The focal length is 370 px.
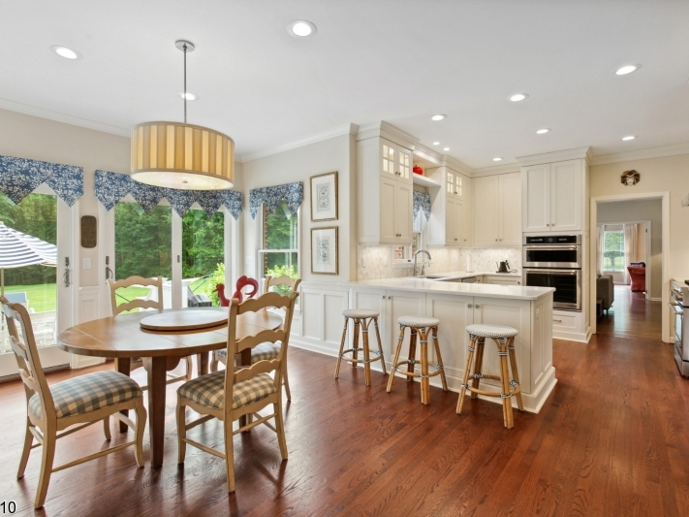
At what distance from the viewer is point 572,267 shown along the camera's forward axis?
5176 millimetres

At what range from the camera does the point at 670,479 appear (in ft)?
6.77

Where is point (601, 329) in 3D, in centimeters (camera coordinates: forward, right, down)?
(599, 406, 112)

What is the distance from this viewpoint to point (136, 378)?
3.54 metres

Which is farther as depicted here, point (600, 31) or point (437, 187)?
point (437, 187)

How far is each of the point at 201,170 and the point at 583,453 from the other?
2.91 m

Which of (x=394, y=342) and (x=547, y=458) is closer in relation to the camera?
(x=547, y=458)

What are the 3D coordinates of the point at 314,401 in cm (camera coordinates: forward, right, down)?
(309, -25, 118)

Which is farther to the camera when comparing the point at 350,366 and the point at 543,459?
the point at 350,366

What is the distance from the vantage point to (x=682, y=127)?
4290mm

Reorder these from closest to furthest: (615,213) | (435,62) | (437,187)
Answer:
(435,62), (437,187), (615,213)

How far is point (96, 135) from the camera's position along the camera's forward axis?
13.4 ft

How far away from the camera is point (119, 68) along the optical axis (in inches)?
112

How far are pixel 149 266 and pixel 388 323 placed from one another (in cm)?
297

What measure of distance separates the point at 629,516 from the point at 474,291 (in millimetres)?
1757

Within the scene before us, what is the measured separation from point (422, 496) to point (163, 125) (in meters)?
2.47

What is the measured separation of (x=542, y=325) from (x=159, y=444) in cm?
303

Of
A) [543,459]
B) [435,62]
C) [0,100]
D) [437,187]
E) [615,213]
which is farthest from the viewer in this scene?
[615,213]

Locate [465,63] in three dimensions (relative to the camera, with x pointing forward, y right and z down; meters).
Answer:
(2.84, 0.91, -1.47)

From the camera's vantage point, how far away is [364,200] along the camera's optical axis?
4317 mm

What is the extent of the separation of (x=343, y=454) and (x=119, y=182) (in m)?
3.78

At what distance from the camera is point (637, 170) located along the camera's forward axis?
17.4 ft

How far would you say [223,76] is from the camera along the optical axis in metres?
3.00
